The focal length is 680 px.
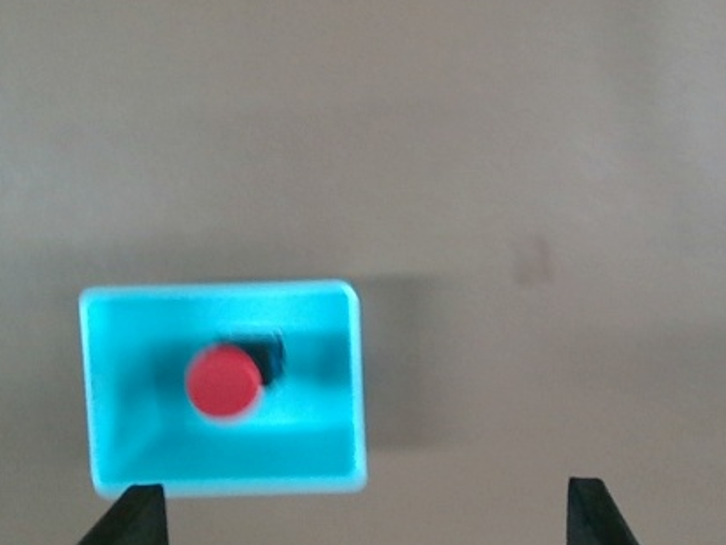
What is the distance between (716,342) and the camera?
41.3 centimetres

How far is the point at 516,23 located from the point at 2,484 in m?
0.435

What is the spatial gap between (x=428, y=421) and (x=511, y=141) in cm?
18.3

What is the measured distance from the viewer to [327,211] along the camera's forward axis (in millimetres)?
421

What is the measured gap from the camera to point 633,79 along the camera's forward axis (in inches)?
15.62

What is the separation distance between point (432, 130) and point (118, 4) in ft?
0.673

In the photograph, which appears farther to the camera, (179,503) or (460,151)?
(179,503)

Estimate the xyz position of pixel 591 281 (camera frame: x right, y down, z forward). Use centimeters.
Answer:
(14.2, 0.5, 41.4)

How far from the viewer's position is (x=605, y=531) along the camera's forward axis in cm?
12.4

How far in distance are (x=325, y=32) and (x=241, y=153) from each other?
90 mm

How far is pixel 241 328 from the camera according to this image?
0.433 meters

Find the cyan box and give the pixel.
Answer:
(348, 400)

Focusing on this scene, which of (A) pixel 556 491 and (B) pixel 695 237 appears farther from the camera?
(A) pixel 556 491

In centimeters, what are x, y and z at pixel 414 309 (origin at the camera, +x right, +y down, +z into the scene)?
(3.3, 2.3, 42.4)

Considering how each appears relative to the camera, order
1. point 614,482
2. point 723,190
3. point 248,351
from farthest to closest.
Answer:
point 614,482, point 723,190, point 248,351

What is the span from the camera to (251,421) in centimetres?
44.0

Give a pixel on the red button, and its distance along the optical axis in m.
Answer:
[225, 381], 0.356 m

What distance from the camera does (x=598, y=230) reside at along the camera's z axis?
409 millimetres

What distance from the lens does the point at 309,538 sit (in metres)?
0.448
